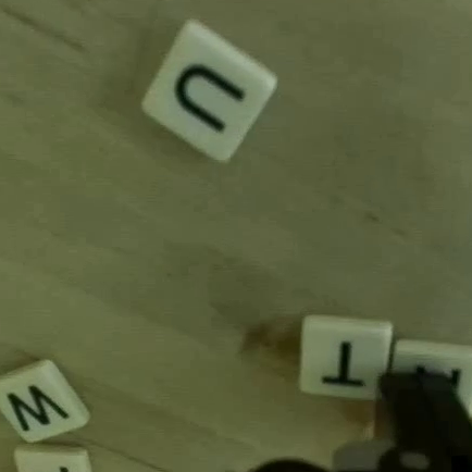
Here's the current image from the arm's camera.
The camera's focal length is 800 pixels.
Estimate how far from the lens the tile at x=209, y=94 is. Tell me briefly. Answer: The camera sees the tile at x=209, y=94 at a depth of 142 mm.
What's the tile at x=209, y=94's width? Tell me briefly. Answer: Measured across, the tile at x=209, y=94 comes to 19 mm.
